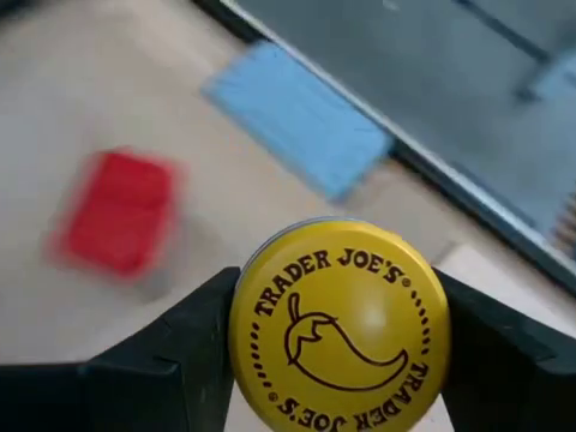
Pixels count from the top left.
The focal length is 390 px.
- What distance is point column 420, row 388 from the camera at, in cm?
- Approx. 8 centimeters.
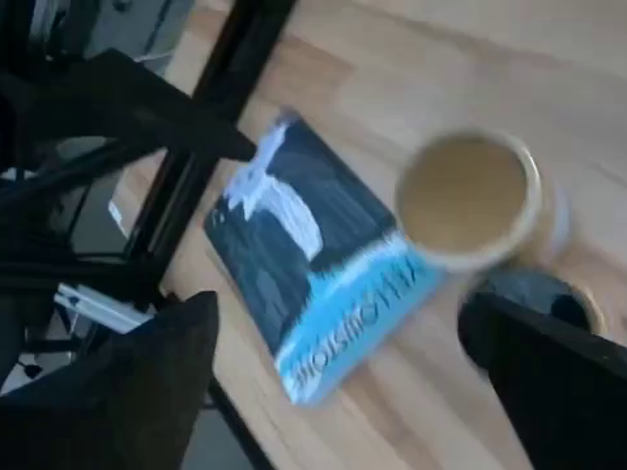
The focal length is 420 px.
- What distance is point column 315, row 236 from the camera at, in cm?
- Approx. 35 centimeters.
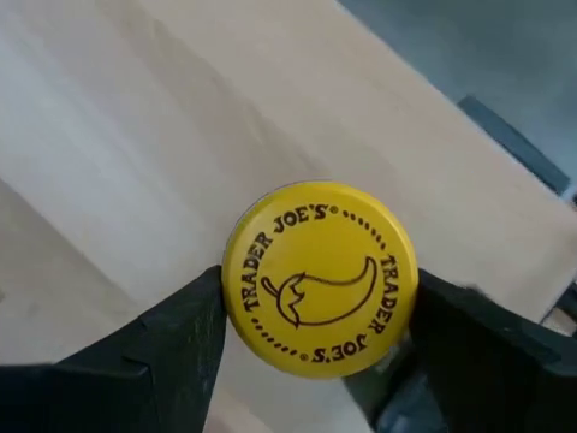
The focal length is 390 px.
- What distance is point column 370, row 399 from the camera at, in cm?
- Approx. 13 centimeters.
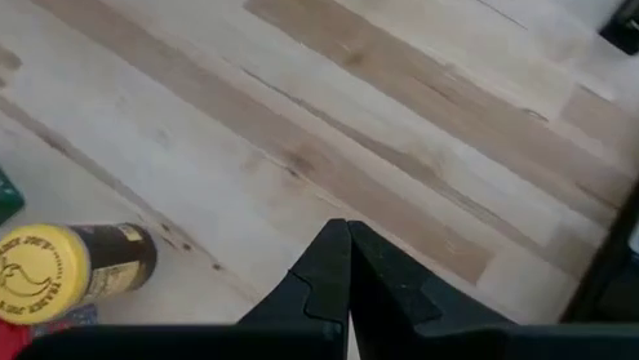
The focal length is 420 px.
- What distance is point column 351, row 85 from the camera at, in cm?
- Approx. 32 centimeters.
